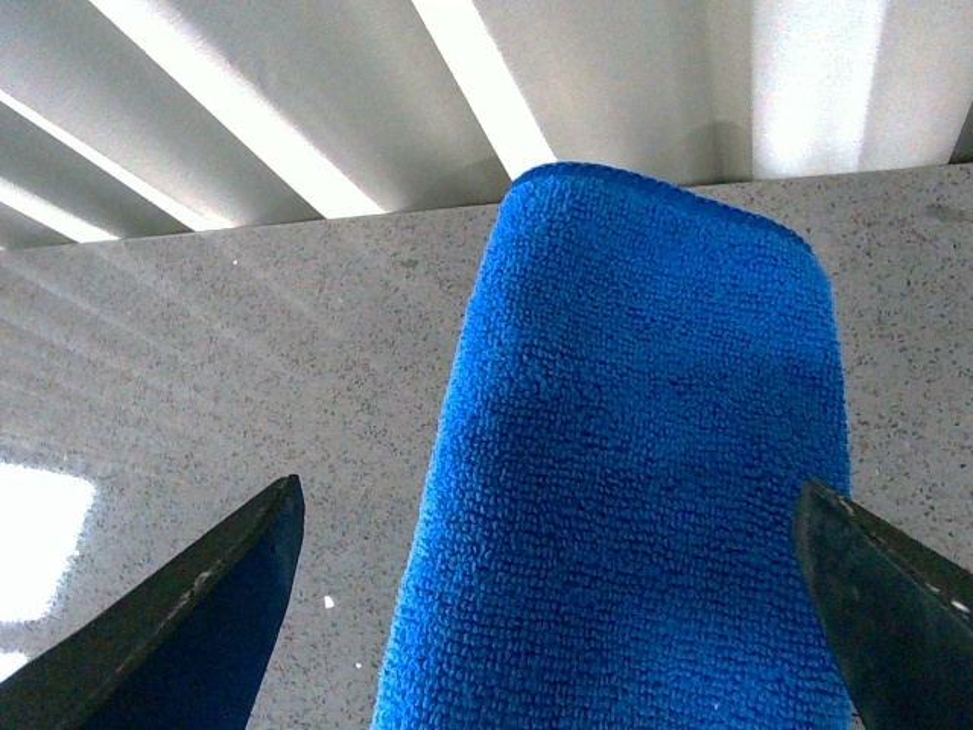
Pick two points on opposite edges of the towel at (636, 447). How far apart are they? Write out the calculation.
Actual size ~ 9.1 cm
Edge pixels: (435, 447), (846, 447)
Apparent size = 846 - 435 = 411 px
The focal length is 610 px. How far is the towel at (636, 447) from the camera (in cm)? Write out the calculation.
Distance = focal length * actual size / apparent size = 610 * 9.1 / 411 = 13.5 cm
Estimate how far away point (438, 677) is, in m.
0.112
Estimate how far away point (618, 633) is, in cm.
11.7
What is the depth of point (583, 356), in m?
0.134
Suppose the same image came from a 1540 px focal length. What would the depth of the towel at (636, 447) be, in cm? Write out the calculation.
Distance = focal length * actual size / apparent size = 1540 * 9.1 / 411 = 34.1 cm
